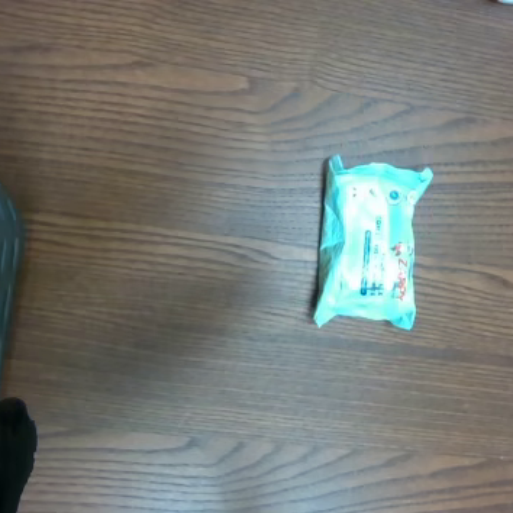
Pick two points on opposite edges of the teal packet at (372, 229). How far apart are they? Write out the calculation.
Real size: about 11.6 cm
Edges: (361, 316), (381, 163)
Apparent size = sqrt((381 - 361)^2 + (316 - 163)^2) = 154 px
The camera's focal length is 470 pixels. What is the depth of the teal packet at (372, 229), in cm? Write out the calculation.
Depth = focal length * real size / apparent size = 470 * 11.6 / 154 = 35.4 cm
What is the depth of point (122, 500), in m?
0.37
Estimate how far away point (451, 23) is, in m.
0.37
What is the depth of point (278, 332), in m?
0.38
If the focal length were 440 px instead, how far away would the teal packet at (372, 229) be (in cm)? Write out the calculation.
Depth = focal length * real size / apparent size = 440 * 11.6 / 154 = 33.1 cm
